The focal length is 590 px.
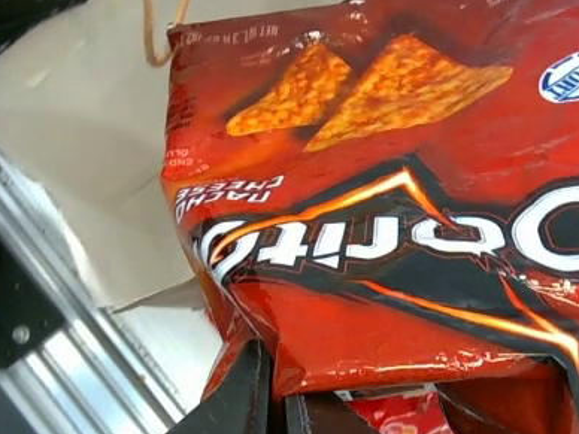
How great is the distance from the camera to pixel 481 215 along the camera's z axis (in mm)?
123

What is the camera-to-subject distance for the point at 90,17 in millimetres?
276

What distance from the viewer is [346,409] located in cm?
9.3

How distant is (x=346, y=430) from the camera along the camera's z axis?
0.275 feet

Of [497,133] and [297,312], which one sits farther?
[497,133]

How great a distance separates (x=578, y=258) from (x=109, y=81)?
256 millimetres

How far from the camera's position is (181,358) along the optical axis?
487 mm

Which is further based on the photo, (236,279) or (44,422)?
(44,422)

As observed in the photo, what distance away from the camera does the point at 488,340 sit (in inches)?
3.90

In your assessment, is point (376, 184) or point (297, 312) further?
point (376, 184)

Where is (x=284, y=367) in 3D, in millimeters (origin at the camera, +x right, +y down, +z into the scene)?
(-1, 26, 101)

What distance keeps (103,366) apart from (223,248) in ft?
1.305

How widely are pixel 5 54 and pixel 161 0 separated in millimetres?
83

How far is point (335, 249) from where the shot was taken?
0.122 meters

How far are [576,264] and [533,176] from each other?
0.025 meters

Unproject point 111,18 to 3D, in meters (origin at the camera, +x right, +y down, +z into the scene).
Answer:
(-0.084, -0.093, 0.285)

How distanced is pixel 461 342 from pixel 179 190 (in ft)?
0.267

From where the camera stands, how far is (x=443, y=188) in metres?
0.131

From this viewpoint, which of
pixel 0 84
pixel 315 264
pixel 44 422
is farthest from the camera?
pixel 44 422

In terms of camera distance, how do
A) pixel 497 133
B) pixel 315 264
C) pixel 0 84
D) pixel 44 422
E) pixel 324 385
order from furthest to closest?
pixel 44 422
pixel 0 84
pixel 497 133
pixel 315 264
pixel 324 385

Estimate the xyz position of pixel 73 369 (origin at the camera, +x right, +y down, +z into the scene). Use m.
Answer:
(-0.182, 0.128, 0.480)

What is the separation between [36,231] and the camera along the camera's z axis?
19.60 inches

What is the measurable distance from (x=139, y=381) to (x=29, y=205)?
178 mm
